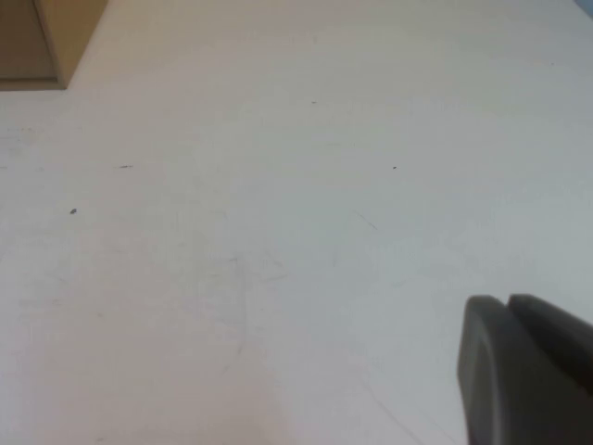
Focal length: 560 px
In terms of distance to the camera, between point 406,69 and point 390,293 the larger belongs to point 406,69.
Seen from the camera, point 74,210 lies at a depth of 32.8 centimetres.
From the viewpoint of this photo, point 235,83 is 43.3 centimetres away.
